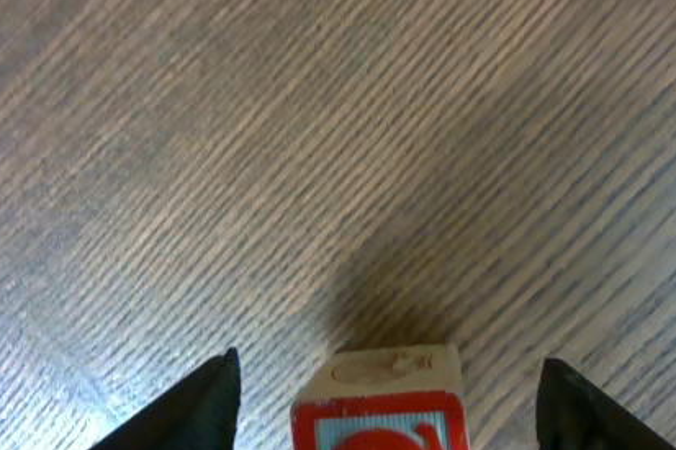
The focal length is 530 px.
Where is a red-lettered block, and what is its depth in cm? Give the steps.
Location: (380, 434)
Edge pixels: (294, 428), (462, 413)
Size in pixels = sqrt((462 - 294)^2 + (428 - 413)^2) = 169 px
Real size: about 2.8 cm
Distance = focal length * real size / size in pixels = 530 * 2.8 / 169 = 8.8 cm
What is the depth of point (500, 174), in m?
0.12
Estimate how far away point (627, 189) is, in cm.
11.6
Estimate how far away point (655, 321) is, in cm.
11.4
